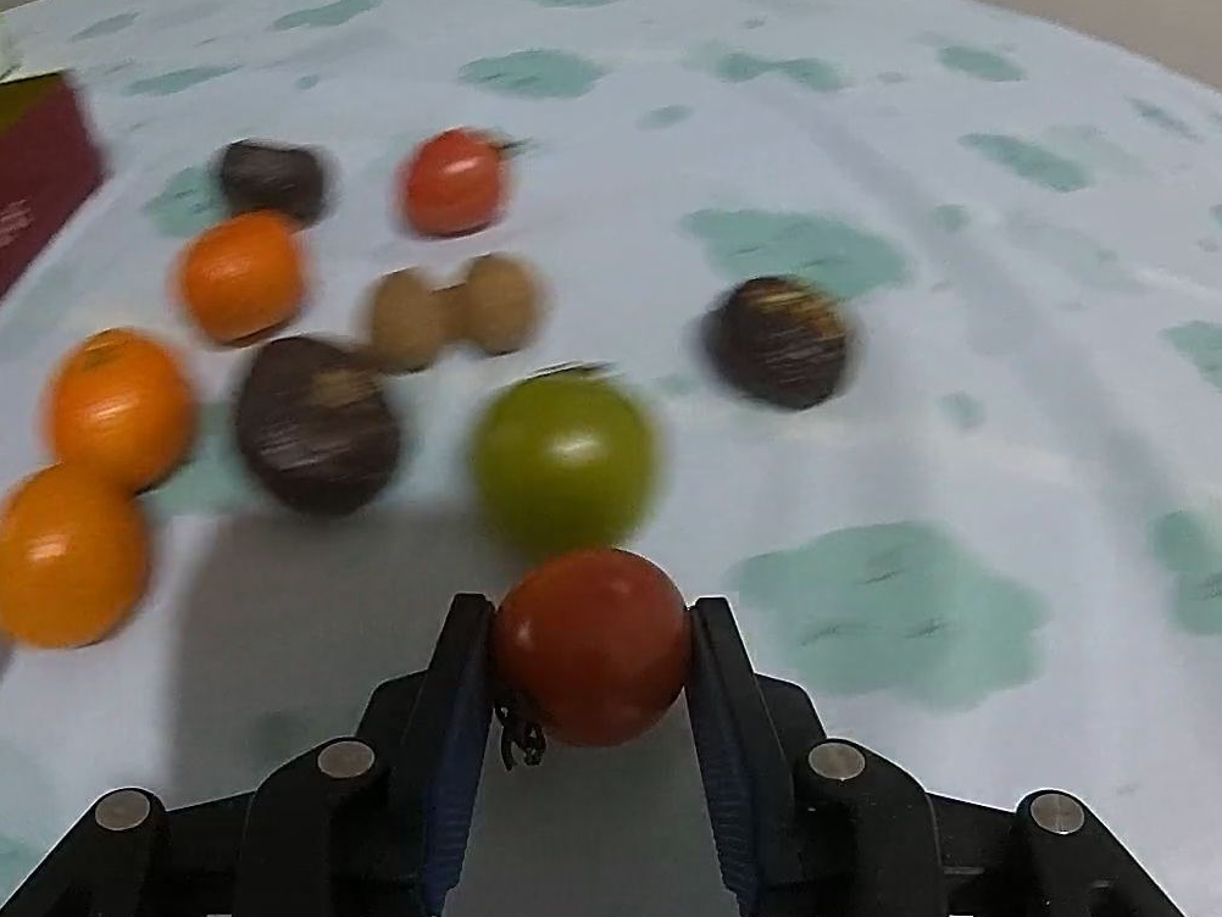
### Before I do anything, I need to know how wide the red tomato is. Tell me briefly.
28 millimeters wide.

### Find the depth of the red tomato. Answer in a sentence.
It's roughly 104 millimeters from the lens.

